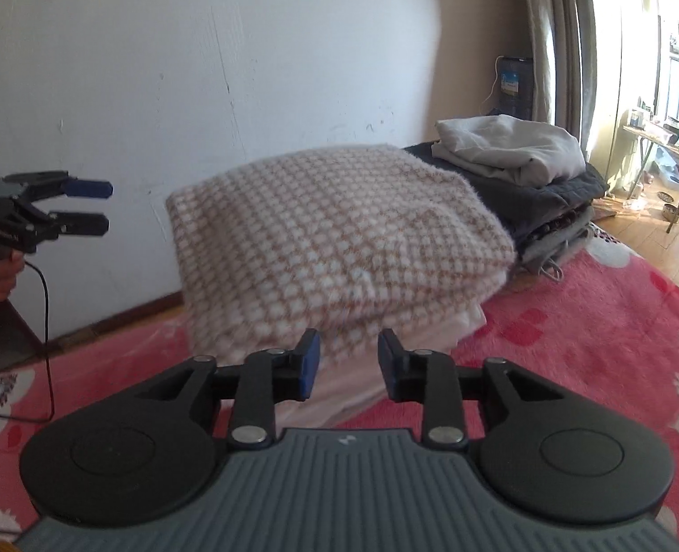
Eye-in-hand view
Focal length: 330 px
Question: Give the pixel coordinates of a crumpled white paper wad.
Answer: can't see any crumpled white paper wad

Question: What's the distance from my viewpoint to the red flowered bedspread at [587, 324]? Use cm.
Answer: 39 centimetres

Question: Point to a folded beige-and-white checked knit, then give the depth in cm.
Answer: [333, 244], 27 centimetres

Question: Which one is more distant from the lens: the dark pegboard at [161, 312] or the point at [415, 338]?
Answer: can't see any dark pegboard

